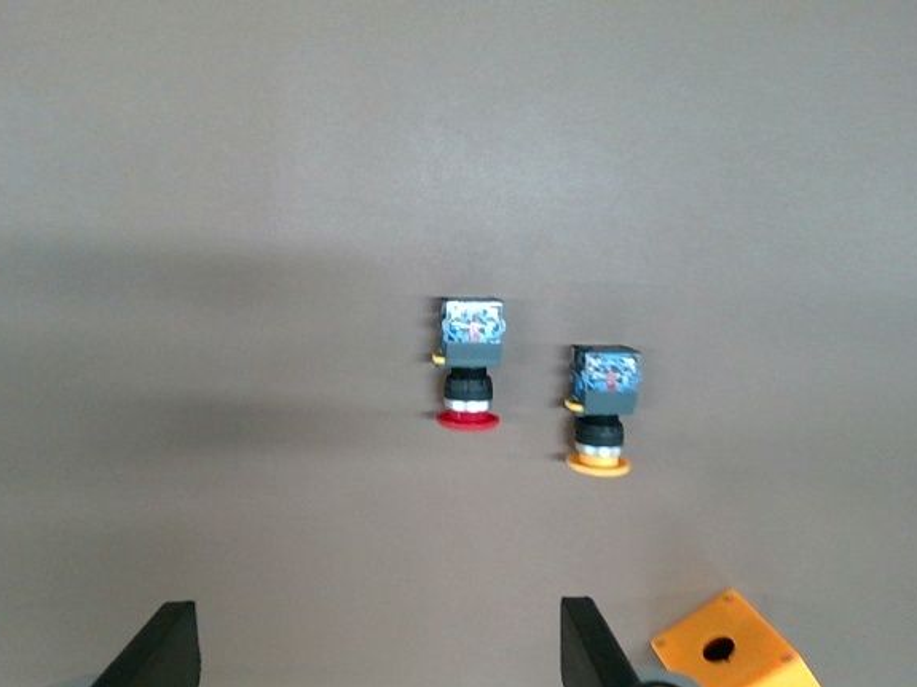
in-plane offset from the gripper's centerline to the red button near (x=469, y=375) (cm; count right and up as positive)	[4.1, 4.3]
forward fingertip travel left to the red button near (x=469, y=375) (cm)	19.8
